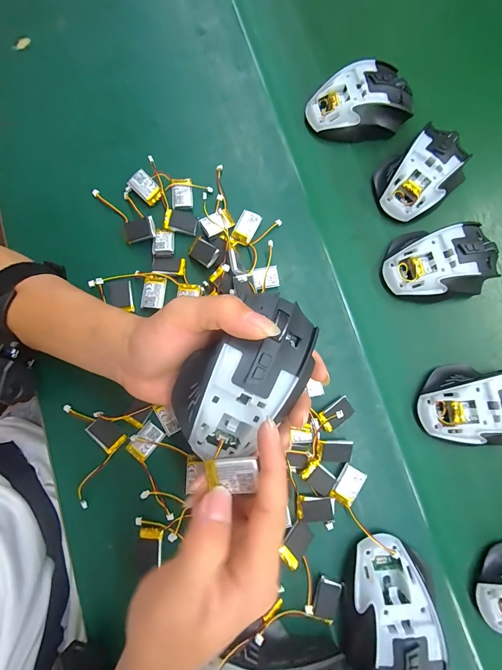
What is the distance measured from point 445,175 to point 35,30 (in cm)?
48.5

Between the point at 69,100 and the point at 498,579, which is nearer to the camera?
the point at 498,579

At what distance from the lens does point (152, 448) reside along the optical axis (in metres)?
0.276

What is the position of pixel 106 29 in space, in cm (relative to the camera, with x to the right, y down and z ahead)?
(-17.2, -36.5, 38.1)

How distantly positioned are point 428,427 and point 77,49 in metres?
0.564

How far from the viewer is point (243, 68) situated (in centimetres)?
36.0

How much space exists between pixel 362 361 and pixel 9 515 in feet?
1.190

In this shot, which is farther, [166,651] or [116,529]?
[116,529]

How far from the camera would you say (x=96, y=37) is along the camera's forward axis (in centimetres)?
37.8

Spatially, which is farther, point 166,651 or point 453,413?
point 453,413

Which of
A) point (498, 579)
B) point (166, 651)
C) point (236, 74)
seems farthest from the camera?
point (236, 74)

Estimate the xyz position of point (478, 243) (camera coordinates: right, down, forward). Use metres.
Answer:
(0.217, -0.087, 0.303)

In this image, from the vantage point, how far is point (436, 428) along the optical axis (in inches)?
11.52

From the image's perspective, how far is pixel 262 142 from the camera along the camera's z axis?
13.48 inches

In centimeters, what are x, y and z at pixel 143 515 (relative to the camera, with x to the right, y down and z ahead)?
(-9.2, 15.4, 27.1)

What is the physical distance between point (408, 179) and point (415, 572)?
355 millimetres

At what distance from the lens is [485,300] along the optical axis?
1.082ft

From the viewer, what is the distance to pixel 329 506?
0.271 meters

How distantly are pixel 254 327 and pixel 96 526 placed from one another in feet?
0.780

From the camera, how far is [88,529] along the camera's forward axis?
0.275 metres

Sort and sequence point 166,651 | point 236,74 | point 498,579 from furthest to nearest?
point 236,74 > point 498,579 > point 166,651

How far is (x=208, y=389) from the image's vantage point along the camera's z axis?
0.617 feet

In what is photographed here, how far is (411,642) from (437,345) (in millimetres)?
241
